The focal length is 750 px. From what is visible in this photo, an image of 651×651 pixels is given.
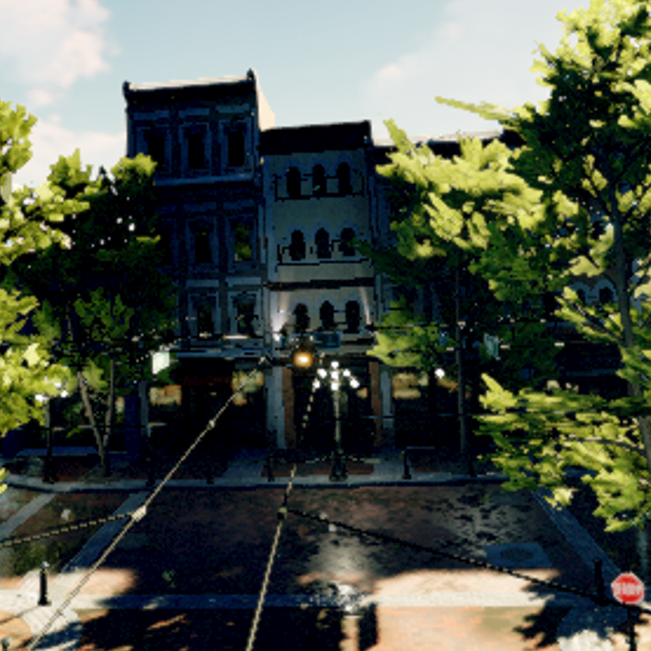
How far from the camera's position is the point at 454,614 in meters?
16.4

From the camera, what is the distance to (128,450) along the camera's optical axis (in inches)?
1160

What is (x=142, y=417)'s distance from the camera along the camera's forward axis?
29702mm

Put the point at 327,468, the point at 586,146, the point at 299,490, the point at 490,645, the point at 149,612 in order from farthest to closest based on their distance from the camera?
the point at 327,468, the point at 299,490, the point at 149,612, the point at 490,645, the point at 586,146

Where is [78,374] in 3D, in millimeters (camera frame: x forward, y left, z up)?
(26041, 8649, -1617)

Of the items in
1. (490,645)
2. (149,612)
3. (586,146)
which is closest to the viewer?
(586,146)

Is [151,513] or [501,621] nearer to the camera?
[501,621]

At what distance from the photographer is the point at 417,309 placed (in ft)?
95.0

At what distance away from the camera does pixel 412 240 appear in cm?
2380

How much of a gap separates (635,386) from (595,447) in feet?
5.04

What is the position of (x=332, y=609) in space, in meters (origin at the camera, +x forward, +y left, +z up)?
(16.71, -0.05, -5.72)

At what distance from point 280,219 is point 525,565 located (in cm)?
1532

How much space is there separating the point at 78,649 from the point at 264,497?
9437 millimetres

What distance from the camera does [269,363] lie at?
28995 mm

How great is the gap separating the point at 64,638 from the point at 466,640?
7791 millimetres

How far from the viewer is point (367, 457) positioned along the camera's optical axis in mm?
27915

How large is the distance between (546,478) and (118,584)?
10.6 m

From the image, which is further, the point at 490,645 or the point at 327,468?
the point at 327,468

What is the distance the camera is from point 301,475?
85.0ft

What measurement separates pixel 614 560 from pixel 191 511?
37.3 ft

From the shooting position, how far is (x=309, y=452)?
28.8m

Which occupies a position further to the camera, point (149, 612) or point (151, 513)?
point (151, 513)

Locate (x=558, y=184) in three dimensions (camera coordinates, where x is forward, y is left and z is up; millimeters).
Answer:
(12285, -3703, 2334)
